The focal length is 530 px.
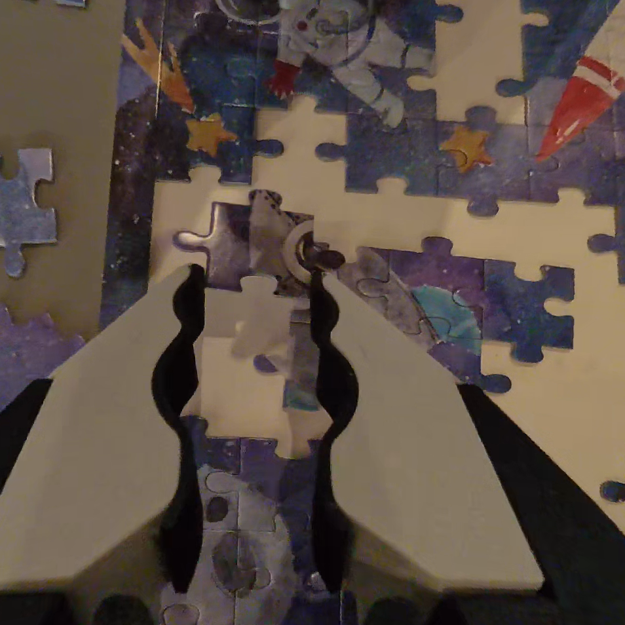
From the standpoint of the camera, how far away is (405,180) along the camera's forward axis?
0.600ft

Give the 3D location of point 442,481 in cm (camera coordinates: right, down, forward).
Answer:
(1.8, 2.5, 7.8)

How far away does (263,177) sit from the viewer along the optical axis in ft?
0.576

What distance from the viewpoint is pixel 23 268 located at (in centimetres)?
15.8

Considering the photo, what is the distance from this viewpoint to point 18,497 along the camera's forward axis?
2.72 inches

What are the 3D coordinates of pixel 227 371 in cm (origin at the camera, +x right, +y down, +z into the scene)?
(-2.7, 1.9, 16.2)

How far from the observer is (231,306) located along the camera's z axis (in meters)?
0.166

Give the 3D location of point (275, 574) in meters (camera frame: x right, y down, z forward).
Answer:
(-0.012, 0.078, 0.153)

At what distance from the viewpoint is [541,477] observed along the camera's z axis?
0.080 metres

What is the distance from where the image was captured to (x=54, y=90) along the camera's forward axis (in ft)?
0.557

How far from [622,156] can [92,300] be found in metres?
0.186

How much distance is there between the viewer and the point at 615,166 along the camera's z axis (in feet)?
0.640

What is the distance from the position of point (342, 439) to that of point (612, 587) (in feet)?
0.125

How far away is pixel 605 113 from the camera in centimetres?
19.8
